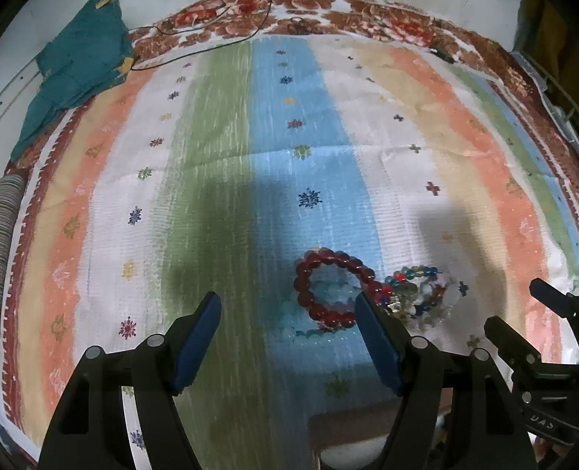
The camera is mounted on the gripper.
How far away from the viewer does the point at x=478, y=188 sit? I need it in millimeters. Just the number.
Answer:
232
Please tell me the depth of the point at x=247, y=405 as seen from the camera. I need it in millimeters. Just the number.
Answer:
146
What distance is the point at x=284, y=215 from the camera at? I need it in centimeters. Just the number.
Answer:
21.8
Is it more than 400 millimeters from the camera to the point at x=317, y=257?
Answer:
No.
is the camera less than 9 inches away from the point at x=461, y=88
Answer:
No.
